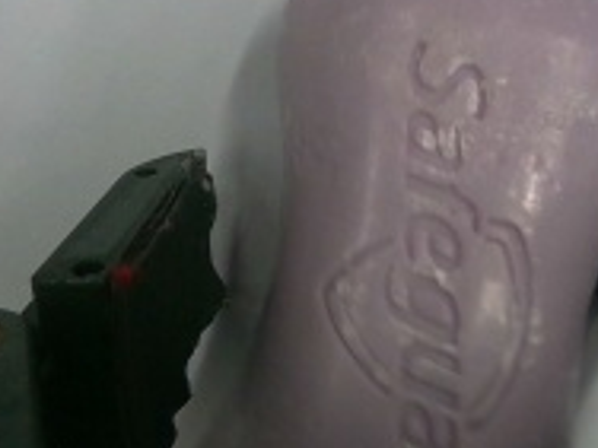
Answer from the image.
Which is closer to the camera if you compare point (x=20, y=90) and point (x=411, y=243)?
point (x=411, y=243)
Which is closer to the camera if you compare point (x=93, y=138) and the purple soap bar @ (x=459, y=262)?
the purple soap bar @ (x=459, y=262)
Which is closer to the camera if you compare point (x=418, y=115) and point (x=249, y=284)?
point (x=418, y=115)
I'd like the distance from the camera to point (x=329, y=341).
7.2 cm
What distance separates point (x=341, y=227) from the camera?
7.3 cm
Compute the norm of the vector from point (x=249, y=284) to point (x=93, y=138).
3.8 cm
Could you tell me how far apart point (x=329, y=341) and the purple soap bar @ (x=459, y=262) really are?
1.6 cm
